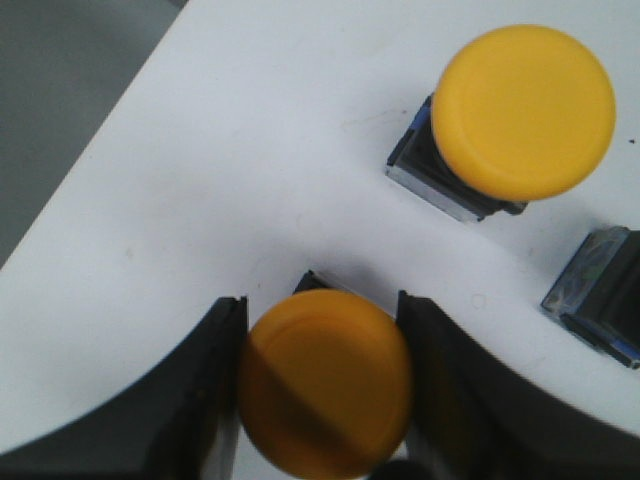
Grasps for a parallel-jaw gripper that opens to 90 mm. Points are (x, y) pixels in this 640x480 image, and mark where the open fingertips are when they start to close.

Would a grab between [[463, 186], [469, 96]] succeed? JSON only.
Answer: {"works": false, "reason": "too_narrow"}

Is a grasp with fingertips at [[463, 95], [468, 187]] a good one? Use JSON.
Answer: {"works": false, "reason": "too_narrow"}

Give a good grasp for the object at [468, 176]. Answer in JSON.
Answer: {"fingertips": [[416, 50], [551, 234]]}

